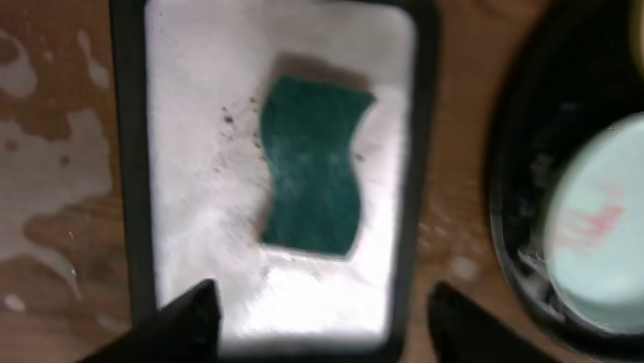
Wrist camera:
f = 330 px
How much left-right adjustment before the fingers are lined up with the green sponge in metres? Count right as positive.
-0.007
Give the lateral move that would center the gripper on the white tray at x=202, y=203. In metres, please. Use signs: + is right.
-0.083
How far in front of the end effector tip, along its axis, is the green sponge in metres?
0.125
Tell me the distance from the camera to the white tray. In metres, please.
0.222
